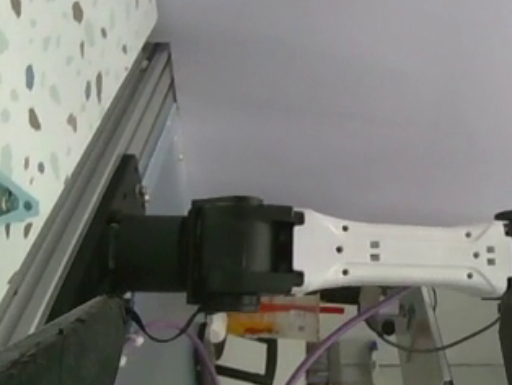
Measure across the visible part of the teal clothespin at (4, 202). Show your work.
Actual span ≈ 2.5 cm
Edge pixels: (4, 177), (4, 224)
Span in pixels = 224 - 177 = 47 px
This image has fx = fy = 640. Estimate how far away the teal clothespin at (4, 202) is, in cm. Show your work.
Depth = focal length · actual span / span in pixels = 640 · 2.5 / 47 = 34.0 cm
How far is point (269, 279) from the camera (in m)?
0.475
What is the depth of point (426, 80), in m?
0.761
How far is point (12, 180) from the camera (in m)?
0.363
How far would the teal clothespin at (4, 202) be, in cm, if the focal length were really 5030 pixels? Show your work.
Depth = focal length · actual span / span in pixels = 5030 · 2.5 / 47 = 267.6 cm
